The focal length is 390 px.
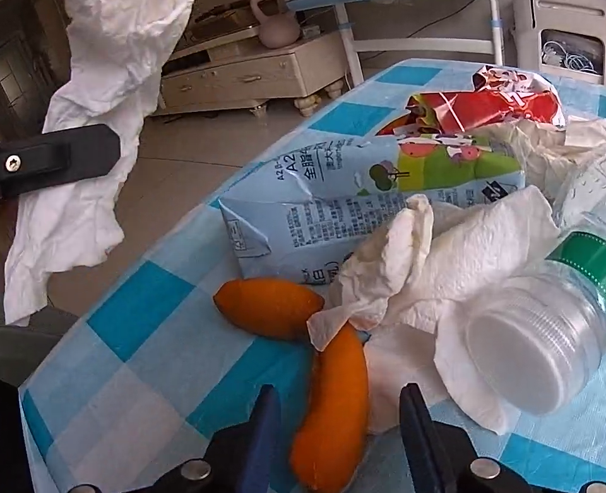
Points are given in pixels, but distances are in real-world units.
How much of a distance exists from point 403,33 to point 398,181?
1.53 metres

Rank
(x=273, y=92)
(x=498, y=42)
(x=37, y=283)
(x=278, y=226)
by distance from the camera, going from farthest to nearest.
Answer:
(x=273, y=92) > (x=498, y=42) > (x=278, y=226) > (x=37, y=283)

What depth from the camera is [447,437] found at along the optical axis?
0.266ft

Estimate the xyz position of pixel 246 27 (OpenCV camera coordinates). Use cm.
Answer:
(-25.3, -92.4, 143.6)

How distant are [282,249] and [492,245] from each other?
8.7 centimetres

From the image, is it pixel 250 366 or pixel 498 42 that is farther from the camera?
pixel 498 42

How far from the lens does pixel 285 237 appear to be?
16.6 centimetres

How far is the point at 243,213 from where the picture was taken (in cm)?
16.6

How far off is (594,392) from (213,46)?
1.87 meters

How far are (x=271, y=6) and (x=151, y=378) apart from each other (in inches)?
62.03

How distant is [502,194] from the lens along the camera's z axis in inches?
5.08

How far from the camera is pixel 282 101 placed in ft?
5.90

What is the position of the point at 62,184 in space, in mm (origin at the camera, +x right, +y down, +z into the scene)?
(-78, -22, 108)

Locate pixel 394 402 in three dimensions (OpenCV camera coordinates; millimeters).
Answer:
(32, 55, 126)

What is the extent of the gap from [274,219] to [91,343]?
14.4cm

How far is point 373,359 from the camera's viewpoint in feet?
0.45

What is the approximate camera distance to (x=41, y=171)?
0.325 feet

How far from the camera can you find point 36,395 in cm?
18.8

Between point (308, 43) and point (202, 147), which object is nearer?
point (308, 43)

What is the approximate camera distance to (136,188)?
5.196 ft

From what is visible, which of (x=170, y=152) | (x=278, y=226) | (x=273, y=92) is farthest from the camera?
(x=170, y=152)

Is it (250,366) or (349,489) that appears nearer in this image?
(349,489)

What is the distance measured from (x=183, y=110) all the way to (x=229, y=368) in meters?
2.18
